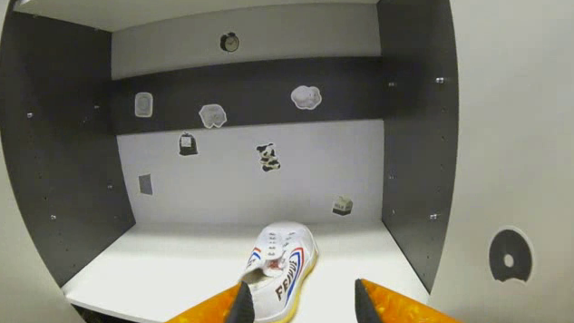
The range from the camera to the point at [170, 221] is 561 mm.
From the viewpoint of this photo, the point at [316, 39] is 461 mm away.
The camera sees the point at [529, 180] at a depth of 125 mm.
